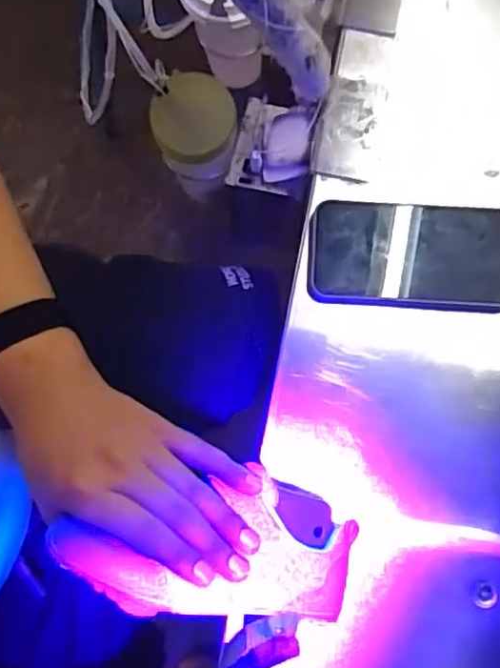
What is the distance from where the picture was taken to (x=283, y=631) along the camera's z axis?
36.2 cm

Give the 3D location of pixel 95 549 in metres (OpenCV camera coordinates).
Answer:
(-0.084, 0.118, 0.340)

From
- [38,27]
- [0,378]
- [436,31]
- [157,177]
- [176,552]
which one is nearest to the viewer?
[176,552]

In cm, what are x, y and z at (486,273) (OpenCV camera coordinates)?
(18.1, -4.7, 47.1)

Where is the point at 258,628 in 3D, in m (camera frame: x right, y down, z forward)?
(0.005, 0.179, 0.374)

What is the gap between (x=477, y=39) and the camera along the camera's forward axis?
1.748ft

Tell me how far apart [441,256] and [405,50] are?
0.189 metres

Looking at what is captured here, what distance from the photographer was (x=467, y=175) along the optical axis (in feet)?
1.649

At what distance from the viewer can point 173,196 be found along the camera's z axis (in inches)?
53.46

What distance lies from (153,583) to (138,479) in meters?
0.057

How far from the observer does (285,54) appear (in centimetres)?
46.8

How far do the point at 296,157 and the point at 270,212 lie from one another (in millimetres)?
780

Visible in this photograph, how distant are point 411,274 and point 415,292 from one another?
0.014 metres

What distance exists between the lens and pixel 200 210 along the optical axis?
52.91 inches

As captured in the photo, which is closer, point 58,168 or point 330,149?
point 330,149

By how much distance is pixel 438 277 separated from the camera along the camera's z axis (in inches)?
18.63

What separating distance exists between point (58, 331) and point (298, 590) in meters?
0.227

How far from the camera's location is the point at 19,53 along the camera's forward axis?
5.136 feet

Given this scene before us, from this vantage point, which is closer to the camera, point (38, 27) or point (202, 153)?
point (202, 153)

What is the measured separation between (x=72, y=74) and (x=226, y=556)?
1.469 meters

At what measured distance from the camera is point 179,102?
54.9cm

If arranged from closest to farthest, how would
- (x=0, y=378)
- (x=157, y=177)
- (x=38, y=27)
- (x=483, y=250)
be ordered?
(x=0, y=378)
(x=483, y=250)
(x=157, y=177)
(x=38, y=27)

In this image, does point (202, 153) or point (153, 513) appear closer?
point (153, 513)
